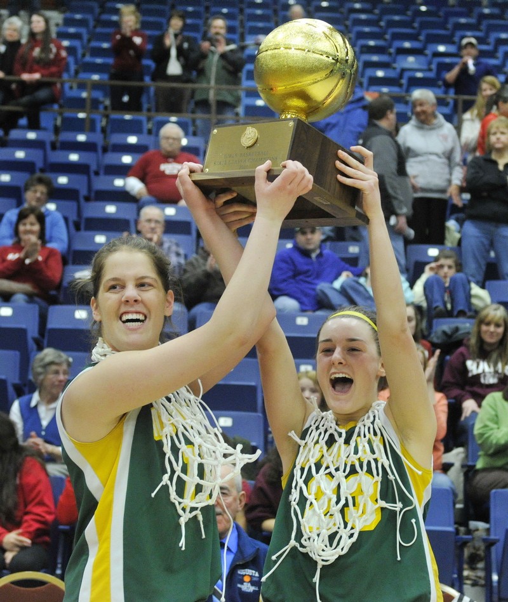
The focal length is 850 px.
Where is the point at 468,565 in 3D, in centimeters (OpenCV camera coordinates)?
(112, 138, 443)

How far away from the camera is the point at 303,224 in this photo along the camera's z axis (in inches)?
95.7

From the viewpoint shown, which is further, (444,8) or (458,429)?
(444,8)

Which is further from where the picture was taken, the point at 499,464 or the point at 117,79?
the point at 117,79

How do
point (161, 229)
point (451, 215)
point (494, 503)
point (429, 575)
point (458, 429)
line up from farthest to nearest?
point (451, 215) > point (161, 229) > point (458, 429) > point (494, 503) > point (429, 575)

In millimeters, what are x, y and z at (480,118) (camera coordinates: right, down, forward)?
(2263, -1828, 8531)

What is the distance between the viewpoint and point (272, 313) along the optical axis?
2.17 m

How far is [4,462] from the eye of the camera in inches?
165

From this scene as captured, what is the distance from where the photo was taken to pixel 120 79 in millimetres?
10047

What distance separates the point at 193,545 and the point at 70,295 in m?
4.65

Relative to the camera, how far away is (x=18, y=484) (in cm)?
418

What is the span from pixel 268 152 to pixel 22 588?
211 cm

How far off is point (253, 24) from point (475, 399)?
8.00 m

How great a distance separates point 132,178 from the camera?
310 inches

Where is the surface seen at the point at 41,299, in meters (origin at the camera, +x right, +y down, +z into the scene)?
(-1.59, -0.01, 6.38)

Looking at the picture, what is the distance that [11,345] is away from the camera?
221 inches

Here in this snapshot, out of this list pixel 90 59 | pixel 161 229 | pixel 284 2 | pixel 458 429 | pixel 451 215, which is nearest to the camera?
pixel 458 429

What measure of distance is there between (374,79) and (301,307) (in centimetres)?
531

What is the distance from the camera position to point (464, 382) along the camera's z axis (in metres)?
5.41

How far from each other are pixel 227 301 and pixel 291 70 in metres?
0.70

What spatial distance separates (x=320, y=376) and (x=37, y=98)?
786 cm

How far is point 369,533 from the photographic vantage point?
2.00 m

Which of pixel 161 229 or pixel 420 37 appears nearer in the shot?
pixel 161 229
